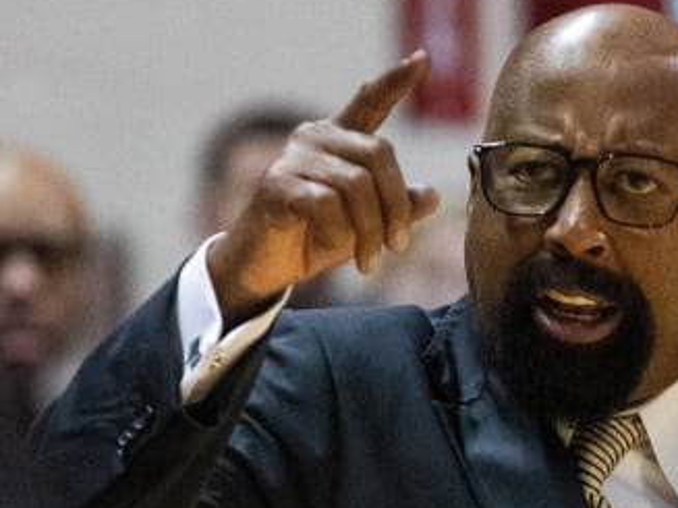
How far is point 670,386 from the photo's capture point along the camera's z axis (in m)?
6.84

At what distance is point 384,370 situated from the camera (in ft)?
22.3

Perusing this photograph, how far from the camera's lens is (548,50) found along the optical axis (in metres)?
6.68

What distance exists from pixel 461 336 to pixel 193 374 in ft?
3.32

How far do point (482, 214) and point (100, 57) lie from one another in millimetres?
10561

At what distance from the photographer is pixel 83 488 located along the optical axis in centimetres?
591

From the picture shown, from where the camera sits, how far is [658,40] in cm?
671

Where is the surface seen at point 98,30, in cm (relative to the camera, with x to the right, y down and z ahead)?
(-61, -57, 1721)

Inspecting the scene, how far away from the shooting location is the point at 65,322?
39.1ft

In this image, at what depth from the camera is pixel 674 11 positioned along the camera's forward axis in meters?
20.3

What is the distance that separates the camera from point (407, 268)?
13.7 metres

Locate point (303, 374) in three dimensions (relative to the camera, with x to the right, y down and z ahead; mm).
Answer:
(-35, 119, 6687)

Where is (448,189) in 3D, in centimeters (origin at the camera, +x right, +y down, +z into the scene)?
(27, -16, 1693)

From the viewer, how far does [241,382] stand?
5.95 meters

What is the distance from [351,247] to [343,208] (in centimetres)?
6

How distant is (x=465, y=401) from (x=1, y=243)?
199 inches

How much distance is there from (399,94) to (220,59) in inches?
470
